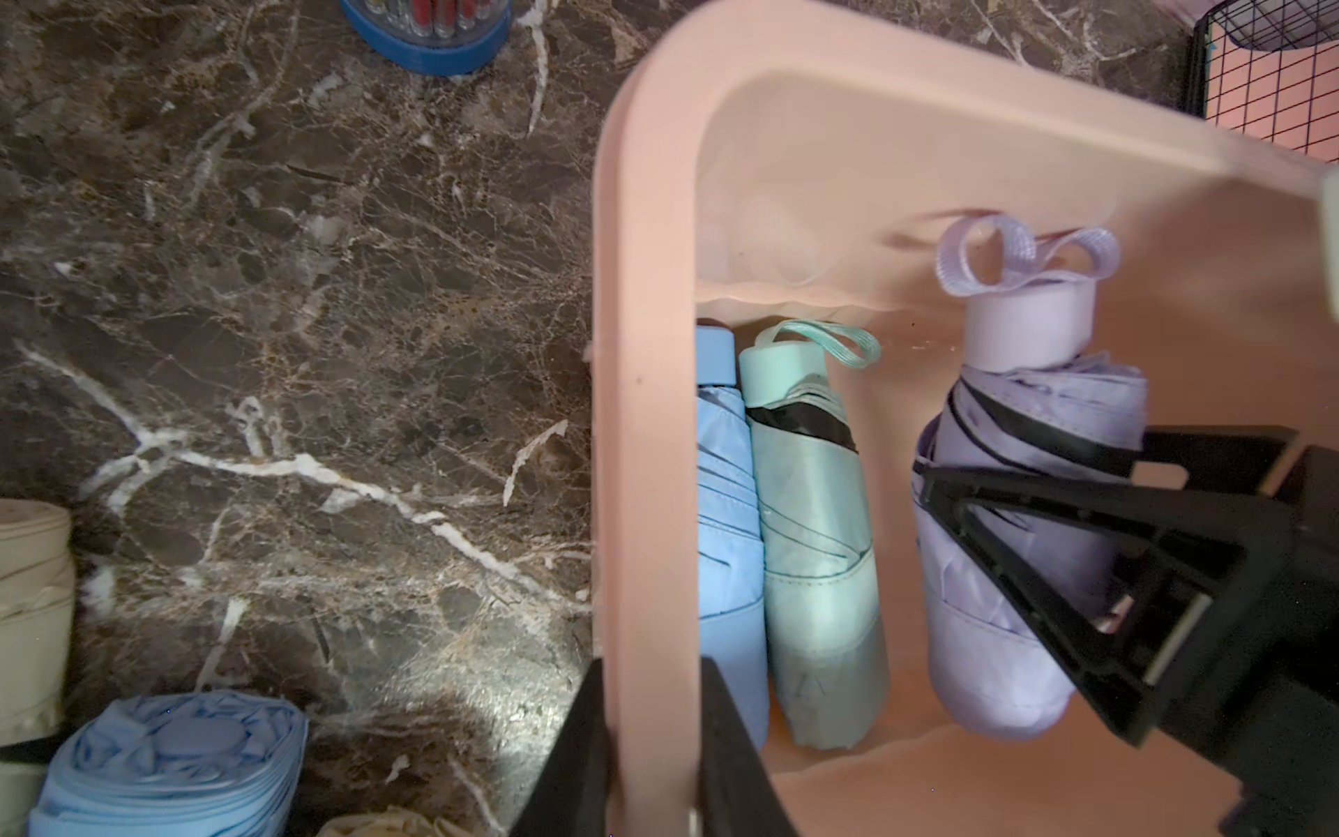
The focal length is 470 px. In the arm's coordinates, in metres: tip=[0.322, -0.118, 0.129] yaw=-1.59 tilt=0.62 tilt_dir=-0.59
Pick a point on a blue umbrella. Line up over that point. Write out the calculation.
Blue umbrella: pixel (723, 507)
Going straight down, the gripper lands at: (557, 552)
Offset right in the image ≈ 0.051 m
Offset up in the image ≈ 0.022 m
Image right, in the arm's axes = (cos(yaw), sin(yaw)) = (cos(-1.59), sin(-1.59)) = (-0.019, -1.000)
Image up, in the arm's axes = (-sin(yaw), cos(yaw)) = (1.000, -0.019)
Move = offset right × image right + offset up × image up = 0.051 × (-0.019, -1.000) + 0.022 × (1.000, -0.019) = (0.021, -0.051) m
Goal = tip + move = (0.322, -0.118) + (0.021, -0.051) = (0.343, -0.169) m
Distance to move = √(0.021² + (-0.051)²) = 0.055 m
Lined up to begin with (within 0.02 m)? 0.055 ≥ 0.02, so no
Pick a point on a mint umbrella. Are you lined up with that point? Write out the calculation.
Mint umbrella: pixel (810, 521)
Going straight down, the gripper lands at: (557, 552)
Offset right in the image ≈ 0.083 m
Offset up in the image ≈ 0.017 m
Image right, in the arm's axes = (cos(yaw), sin(yaw)) = (cos(-1.59), sin(-1.59)) = (-0.019, -1.000)
Image up, in the arm's axes = (-sin(yaw), cos(yaw)) = (1.000, -0.019)
Move = offset right × image right + offset up × image up = 0.083 × (-0.019, -1.000) + 0.017 × (1.000, -0.019) = (0.015, -0.083) m
Goal = tip + move = (0.322, -0.118) + (0.015, -0.083) = (0.337, -0.201) m
Distance to move = √(0.015² + (-0.083)²) = 0.084 m
Lined up (within 0.02 m)? 0.084 ≥ 0.02, so no
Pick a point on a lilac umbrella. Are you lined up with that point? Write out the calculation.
Lilac umbrella: pixel (971, 653)
Going straight down, the gripper lands at: (557, 552)
Offset right in the image ≈ 0.116 m
Offset up in the image ≈ -0.020 m
Image right, in the arm's axes = (cos(yaw), sin(yaw)) = (cos(-1.59), sin(-1.59)) = (-0.019, -1.000)
Image up, in the arm's axes = (-sin(yaw), cos(yaw)) = (1.000, -0.019)
Move = offset right × image right + offset up × image up = 0.116 × (-0.019, -1.000) + (-0.020) × (1.000, -0.019) = (-0.022, -0.116) m
Goal = tip + move = (0.322, -0.118) + (-0.022, -0.116) = (0.300, -0.234) m
Distance to move = √((-0.022)² + (-0.116)²) = 0.118 m
Lined up (within 0.02 m)? 0.118 ≥ 0.02, so no
